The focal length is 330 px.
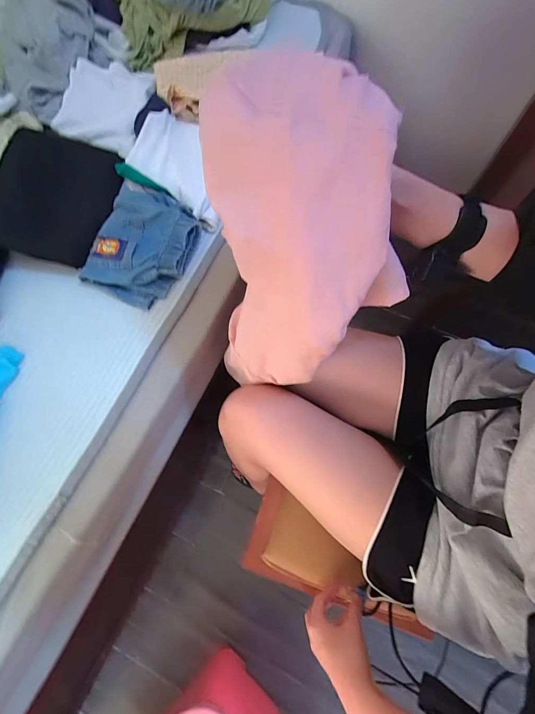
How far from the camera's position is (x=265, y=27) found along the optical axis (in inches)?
26.09

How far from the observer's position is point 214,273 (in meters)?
0.560

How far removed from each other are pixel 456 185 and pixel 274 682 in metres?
1.474

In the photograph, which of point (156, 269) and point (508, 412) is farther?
point (156, 269)

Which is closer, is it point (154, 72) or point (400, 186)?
point (400, 186)

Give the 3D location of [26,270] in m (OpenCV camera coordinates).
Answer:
(-0.381, -0.136, 0.517)

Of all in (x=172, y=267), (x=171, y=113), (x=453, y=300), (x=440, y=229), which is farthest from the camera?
(x=171, y=113)

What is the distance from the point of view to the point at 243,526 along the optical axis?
920 mm

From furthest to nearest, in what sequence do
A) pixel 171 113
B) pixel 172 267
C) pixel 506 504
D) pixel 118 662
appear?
pixel 118 662
pixel 171 113
pixel 172 267
pixel 506 504

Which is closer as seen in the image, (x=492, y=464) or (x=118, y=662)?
(x=492, y=464)

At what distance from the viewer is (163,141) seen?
0.559 metres

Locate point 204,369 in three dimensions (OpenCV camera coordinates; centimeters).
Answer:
(-10.8, 2.2, 55.5)

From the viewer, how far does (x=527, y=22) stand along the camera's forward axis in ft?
2.349

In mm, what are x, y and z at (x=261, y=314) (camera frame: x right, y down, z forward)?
(-6, -45, 349)

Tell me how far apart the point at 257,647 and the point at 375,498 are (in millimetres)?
725

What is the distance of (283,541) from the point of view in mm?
516

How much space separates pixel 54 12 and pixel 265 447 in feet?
2.737

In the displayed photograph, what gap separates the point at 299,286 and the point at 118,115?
0.638m

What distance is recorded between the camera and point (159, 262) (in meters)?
0.501

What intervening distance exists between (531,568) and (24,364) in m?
0.646

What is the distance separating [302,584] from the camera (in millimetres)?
497

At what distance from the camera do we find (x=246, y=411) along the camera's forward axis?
459 millimetres

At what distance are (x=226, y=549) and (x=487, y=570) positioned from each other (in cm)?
73.8
